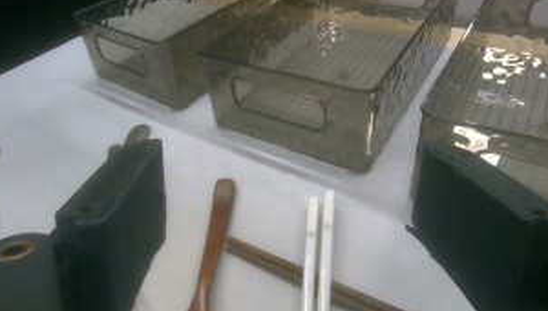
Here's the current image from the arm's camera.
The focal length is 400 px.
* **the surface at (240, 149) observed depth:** 346 mm.
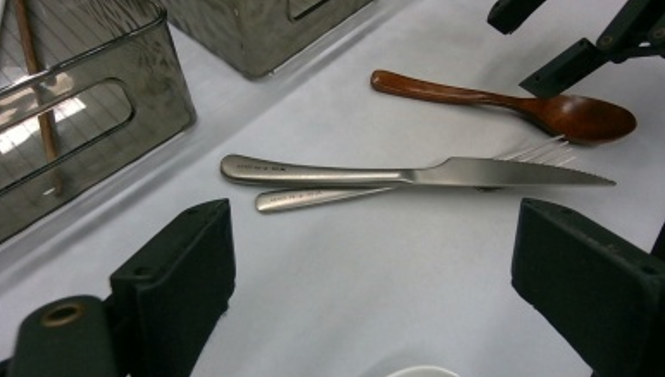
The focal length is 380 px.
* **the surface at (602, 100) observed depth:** 256 mm.
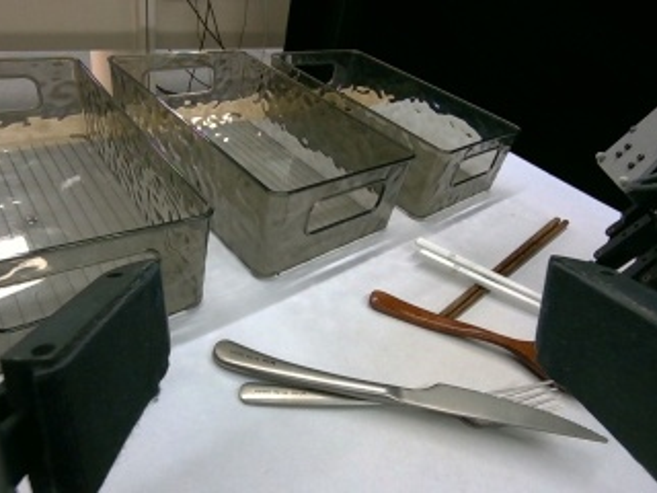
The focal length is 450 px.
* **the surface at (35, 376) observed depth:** 56 mm.
